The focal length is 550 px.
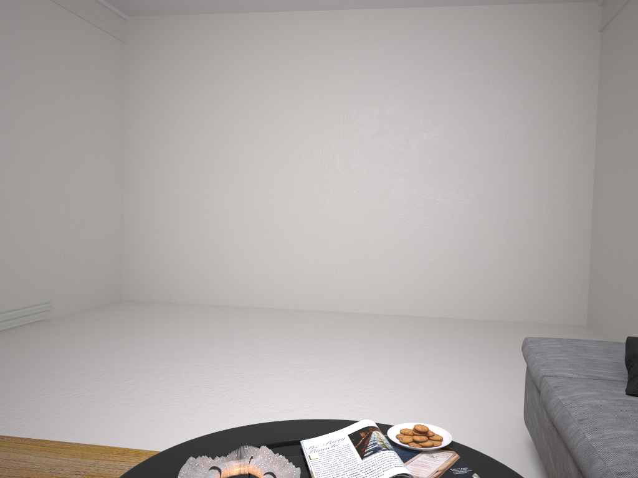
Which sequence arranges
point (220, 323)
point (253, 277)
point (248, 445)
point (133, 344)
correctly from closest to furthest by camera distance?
point (248, 445)
point (133, 344)
point (220, 323)
point (253, 277)

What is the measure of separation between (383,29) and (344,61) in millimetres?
513

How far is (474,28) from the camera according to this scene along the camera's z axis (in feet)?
18.5

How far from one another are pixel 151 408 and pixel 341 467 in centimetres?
196

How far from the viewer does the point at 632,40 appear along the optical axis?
4553 millimetres

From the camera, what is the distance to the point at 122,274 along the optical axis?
635 centimetres

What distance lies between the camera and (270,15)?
5.96 m

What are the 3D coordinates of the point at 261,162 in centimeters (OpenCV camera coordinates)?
(-87, -85, 604)

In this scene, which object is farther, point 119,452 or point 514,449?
point 514,449

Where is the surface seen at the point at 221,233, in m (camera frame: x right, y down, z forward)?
(-1.33, -0.07, 6.14)

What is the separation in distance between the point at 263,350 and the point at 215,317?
1.39m

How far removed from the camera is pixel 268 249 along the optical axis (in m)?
6.06

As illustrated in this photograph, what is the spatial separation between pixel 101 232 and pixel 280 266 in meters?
1.94

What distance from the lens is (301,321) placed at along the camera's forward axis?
17.6 feet

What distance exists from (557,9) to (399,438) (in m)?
5.34

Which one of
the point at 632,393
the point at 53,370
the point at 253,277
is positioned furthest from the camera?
the point at 253,277

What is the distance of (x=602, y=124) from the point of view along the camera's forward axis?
530 cm

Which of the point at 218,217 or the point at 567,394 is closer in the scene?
the point at 567,394

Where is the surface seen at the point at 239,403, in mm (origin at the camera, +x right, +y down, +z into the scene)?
(-554, 893, 3013)

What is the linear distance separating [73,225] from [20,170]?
86 centimetres

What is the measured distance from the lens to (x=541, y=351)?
2351 millimetres

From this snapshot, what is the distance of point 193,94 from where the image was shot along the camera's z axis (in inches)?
241

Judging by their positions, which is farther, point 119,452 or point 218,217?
point 218,217
